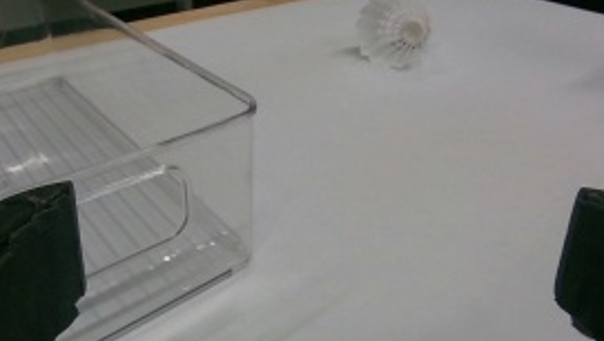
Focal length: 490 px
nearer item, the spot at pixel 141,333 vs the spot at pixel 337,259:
the spot at pixel 141,333
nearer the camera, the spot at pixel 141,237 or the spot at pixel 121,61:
the spot at pixel 141,237
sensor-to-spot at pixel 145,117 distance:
257 millimeters
